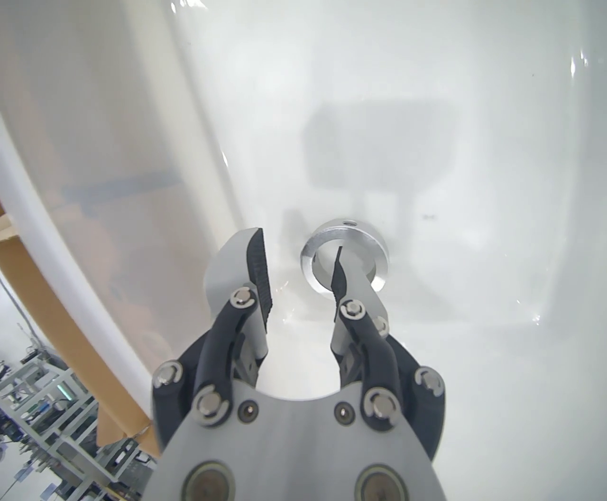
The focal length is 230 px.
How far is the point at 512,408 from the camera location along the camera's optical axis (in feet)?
0.490

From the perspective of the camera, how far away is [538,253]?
4.18 inches

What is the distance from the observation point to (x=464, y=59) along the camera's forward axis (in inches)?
3.40

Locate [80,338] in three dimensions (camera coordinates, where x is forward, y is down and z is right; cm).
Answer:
(25.9, 10.3, -26.2)

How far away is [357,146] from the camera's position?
0.114 meters

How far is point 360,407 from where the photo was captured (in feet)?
0.193

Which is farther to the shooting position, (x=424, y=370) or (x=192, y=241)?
(x=192, y=241)

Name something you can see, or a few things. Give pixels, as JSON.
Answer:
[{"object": "silver metal collar ring", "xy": [344, 256]}]

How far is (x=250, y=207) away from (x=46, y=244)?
10.0 cm

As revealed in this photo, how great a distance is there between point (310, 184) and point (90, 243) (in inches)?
4.46

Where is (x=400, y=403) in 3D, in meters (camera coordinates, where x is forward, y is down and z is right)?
(0.060, 0.041, 0.029)

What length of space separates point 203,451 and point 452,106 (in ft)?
0.492

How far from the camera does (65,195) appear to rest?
0.316 feet

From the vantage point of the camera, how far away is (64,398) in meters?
2.587

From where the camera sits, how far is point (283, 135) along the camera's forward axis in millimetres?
124

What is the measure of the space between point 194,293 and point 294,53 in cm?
15.2

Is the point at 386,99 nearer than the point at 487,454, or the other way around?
the point at 386,99
